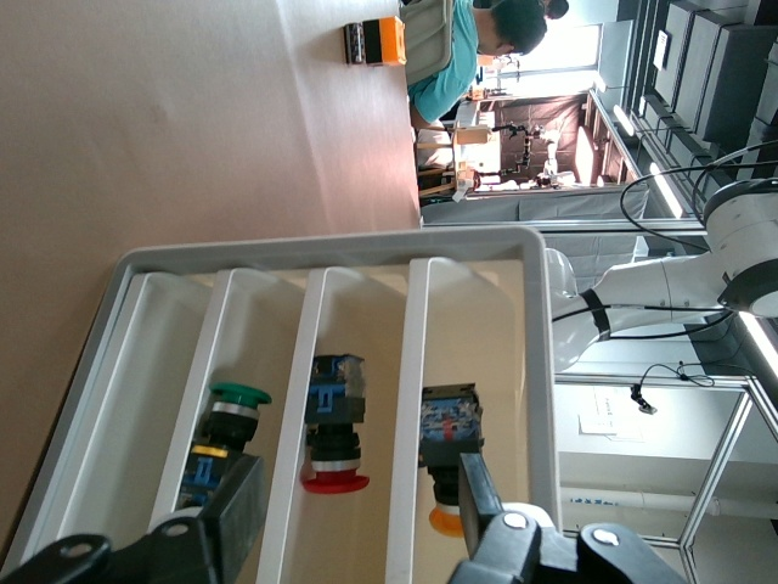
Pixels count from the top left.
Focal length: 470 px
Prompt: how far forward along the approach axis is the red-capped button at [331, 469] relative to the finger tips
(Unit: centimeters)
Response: The red-capped button at [331, 469]: 9.3 cm.

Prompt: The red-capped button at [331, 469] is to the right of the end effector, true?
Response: No.

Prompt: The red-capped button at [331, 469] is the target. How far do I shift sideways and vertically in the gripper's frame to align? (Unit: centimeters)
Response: Shift 2.4 cm to the left and 4.1 cm down.

